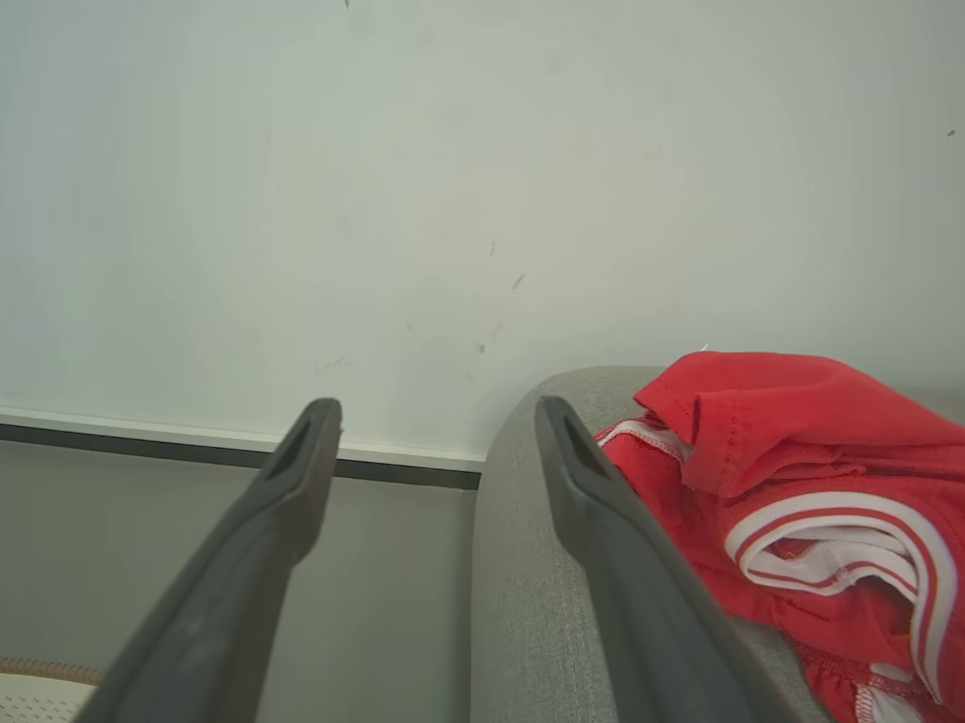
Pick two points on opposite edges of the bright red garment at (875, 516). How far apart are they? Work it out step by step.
True size: about 12.8 cm
Opposite edges: (803, 662), (929, 410)
Apparent size = sqrt((929 - 803)^2 + (662 - 410)^2) = 282 px
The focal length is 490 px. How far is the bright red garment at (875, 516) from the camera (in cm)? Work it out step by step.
Distance = focal length * true size / apparent size = 490 * 12.8 / 282 = 22.2 cm
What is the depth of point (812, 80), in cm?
39.7
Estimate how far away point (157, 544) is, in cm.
63.4
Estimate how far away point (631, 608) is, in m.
0.065
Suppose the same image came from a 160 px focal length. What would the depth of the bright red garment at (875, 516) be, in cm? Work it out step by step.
Distance = focal length * true size / apparent size = 160 * 12.8 / 282 = 7.3 cm
